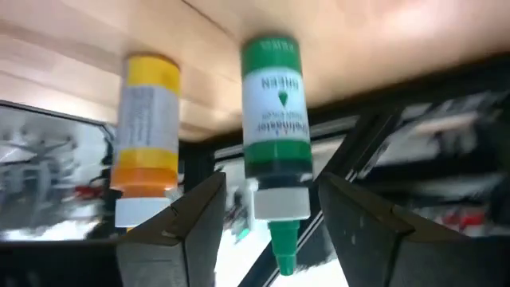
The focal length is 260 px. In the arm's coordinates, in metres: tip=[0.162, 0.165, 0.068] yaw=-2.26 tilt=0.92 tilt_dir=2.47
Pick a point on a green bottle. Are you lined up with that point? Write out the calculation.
Green bottle: at (274, 136)
Spot straight below the gripper: (270, 26)
Offset right in the image ≈ 0.000 m
Offset up in the image ≈ -0.009 m
Image right, in the arm's axes = (cos(yaw), sin(yaw)) = (cos(-2.26), sin(-2.26)) = (-0.636, -0.772)
Image up, in the arm's axes = (-sin(yaw), cos(yaw)) = (0.772, -0.636)
Move = offset right * image right + offset up * image up = 0.000 * (-0.636, -0.772) + (-0.009) * (0.772, -0.636) = (-0.007, 0.006) m
Target = tip + move = (0.162, 0.165) + (-0.007, 0.006) = (0.155, 0.171) m
Distance to move = sqrt((-0.007)^2 + 0.006^2) = 0.009 m
Lined up (within 0.02 m)? 0.009 < 0.02, so yes
